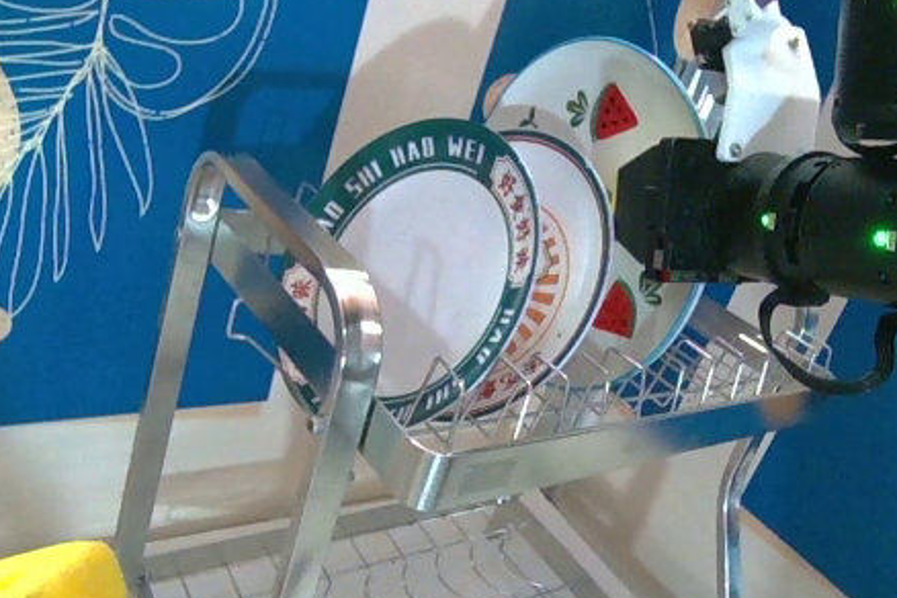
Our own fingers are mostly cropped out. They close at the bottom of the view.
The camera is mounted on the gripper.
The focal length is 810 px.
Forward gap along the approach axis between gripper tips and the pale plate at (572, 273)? 318 millimetres.
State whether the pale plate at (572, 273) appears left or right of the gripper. My answer: right.
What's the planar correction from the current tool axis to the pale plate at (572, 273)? Move the gripper 33 millimetres to the right and 109 millimetres down.
